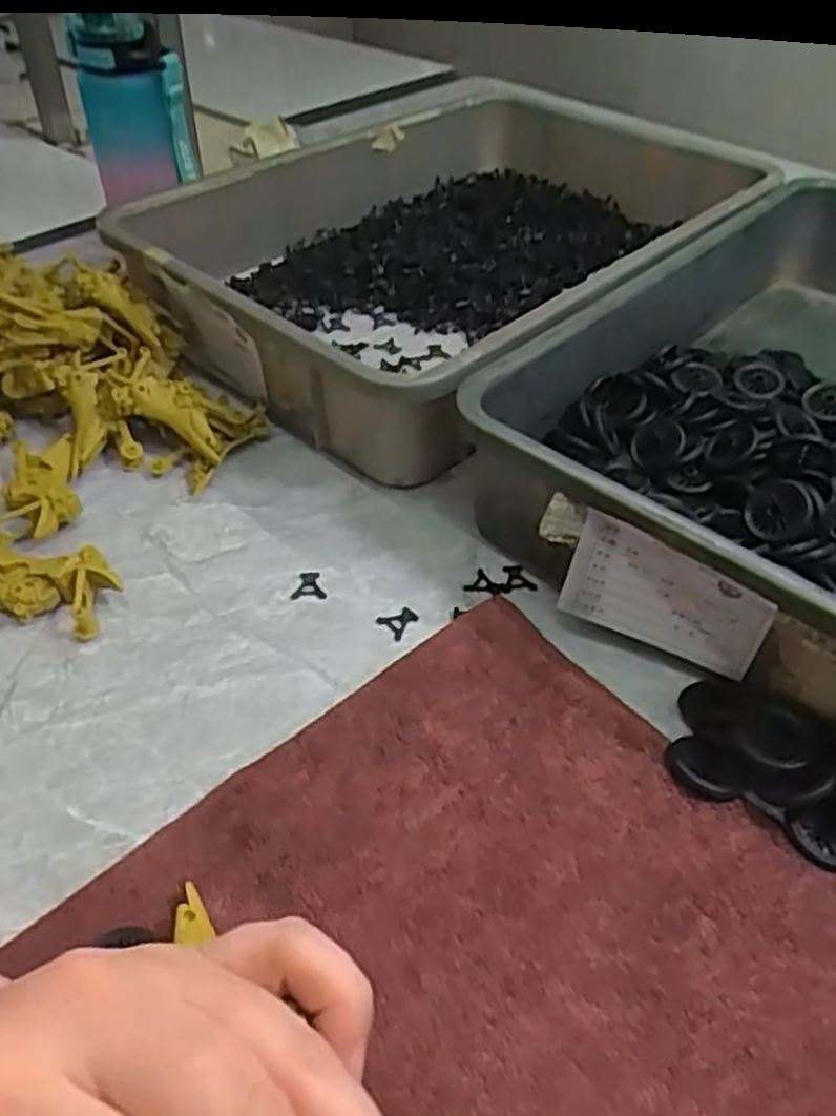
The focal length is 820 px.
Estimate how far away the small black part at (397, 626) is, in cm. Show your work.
Edge pixels: (416, 614), (393, 639)
Real span ≈ 2.0 cm
Span in pixels = √((416 − 393)² + (639 − 614)²) = 34 px
Distance from the camera = focal length × real span ÷ span in pixels = 820 × 2.0 ÷ 34 = 48.2 cm
